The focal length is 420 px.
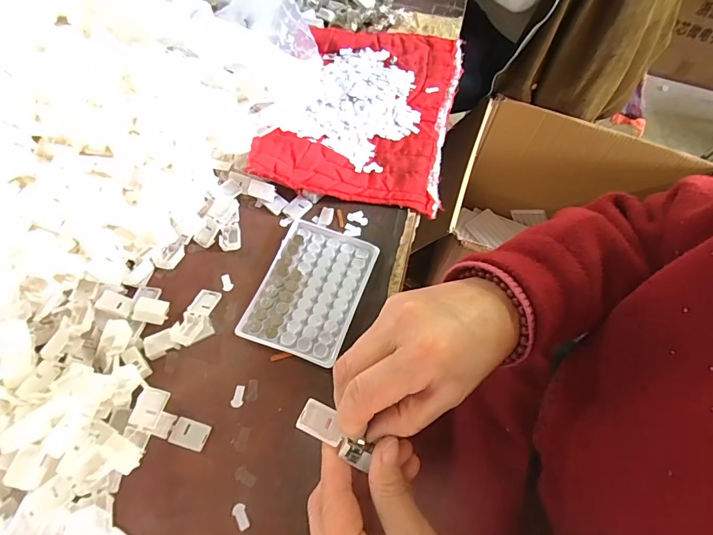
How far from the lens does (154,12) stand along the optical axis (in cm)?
43.3

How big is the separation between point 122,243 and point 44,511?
0.20 m

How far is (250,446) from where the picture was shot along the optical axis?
35.4 centimetres

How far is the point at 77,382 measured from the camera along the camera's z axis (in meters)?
0.33

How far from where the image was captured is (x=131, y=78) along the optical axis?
0.42 meters

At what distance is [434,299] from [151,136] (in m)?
0.34

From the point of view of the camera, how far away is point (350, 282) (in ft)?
1.35

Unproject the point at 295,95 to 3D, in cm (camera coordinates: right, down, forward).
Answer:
(-7.3, -20.9, 49.9)

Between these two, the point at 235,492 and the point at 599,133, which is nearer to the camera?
the point at 235,492

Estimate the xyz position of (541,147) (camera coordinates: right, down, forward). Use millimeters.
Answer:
(405, -264, 863)

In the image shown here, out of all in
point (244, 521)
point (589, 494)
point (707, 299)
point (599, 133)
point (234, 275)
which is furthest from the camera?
point (599, 133)

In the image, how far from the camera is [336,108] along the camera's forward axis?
502 mm

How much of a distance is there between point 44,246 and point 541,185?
93.8cm

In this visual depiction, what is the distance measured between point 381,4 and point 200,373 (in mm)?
530

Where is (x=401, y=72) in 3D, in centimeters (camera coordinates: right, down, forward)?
(6.1, -26.1, 53.5)

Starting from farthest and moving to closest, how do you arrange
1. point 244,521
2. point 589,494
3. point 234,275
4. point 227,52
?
point 227,52 → point 234,275 → point 244,521 → point 589,494

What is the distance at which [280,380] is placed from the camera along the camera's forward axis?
0.38m

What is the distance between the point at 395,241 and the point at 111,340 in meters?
0.27

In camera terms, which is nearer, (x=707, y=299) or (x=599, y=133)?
(x=707, y=299)

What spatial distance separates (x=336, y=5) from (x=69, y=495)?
2.044 ft

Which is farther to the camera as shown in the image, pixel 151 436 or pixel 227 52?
pixel 227 52

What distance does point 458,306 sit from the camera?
23.8 cm

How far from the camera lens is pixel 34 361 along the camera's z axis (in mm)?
346
